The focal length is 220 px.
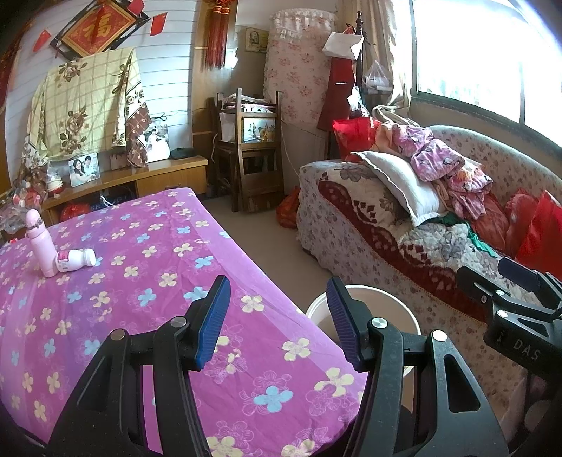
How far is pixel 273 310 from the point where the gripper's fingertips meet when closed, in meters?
0.21

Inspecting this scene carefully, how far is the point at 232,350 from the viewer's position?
25.6 cm

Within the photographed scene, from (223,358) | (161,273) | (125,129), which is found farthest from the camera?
(125,129)

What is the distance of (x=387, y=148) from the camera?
91.5cm

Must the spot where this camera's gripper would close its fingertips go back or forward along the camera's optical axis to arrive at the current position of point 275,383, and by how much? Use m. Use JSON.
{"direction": "forward", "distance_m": 0.088}

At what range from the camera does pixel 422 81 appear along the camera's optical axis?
1.16 m

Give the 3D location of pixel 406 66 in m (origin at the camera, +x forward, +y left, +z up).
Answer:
(1.097, -0.996, 1.273)

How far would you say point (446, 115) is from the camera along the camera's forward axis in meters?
0.96

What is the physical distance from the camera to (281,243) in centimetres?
129.5

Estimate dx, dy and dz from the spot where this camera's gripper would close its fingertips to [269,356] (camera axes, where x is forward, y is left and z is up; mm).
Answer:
(122, 11, -133)

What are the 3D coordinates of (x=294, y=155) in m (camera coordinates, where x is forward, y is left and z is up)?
(1.666, -0.132, 0.592)

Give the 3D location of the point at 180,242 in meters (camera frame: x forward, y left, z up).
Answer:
(0.474, 0.230, -0.030)

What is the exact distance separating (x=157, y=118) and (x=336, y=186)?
4.736 feet

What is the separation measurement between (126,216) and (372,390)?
74.5 centimetres

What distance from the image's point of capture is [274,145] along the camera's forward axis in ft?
5.15

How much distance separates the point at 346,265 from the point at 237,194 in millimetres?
982

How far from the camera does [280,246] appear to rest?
1.26 meters

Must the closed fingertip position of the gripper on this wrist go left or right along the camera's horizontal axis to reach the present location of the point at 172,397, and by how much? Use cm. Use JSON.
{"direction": "left", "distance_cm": 3.0}

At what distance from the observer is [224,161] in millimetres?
1597

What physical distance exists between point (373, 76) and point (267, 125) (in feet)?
2.90

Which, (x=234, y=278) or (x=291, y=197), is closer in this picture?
(x=234, y=278)

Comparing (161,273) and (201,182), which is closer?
(161,273)

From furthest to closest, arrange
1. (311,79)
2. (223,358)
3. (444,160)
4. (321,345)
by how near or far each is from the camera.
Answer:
(311,79), (444,160), (321,345), (223,358)

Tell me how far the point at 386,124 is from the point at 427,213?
0.52 metres

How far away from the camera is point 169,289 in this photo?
1.126 ft

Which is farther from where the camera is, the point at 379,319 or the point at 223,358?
the point at 223,358

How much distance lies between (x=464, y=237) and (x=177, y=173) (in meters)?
1.63
